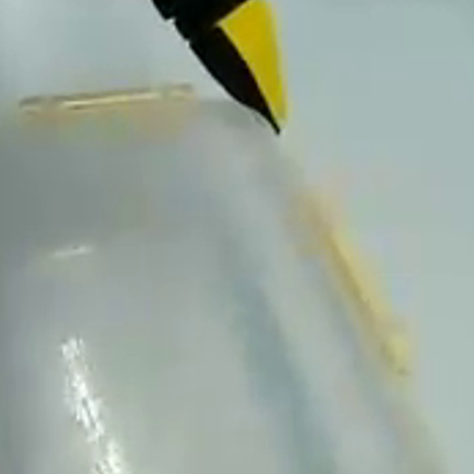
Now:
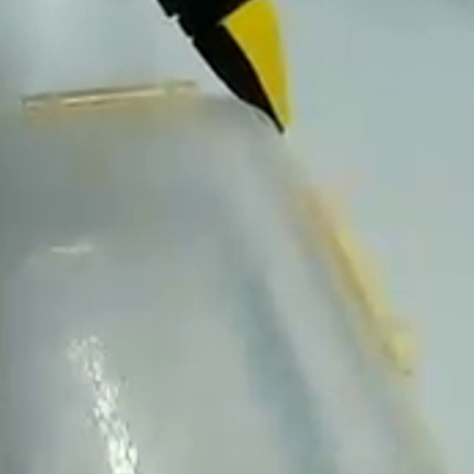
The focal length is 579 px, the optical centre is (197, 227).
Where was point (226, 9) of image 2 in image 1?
moved
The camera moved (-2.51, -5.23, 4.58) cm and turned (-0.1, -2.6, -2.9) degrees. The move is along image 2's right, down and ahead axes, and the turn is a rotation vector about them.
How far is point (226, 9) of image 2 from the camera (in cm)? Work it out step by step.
Same point in image 1: it moved, so can't triangulate
Depth by eye ≈ 18.1 cm
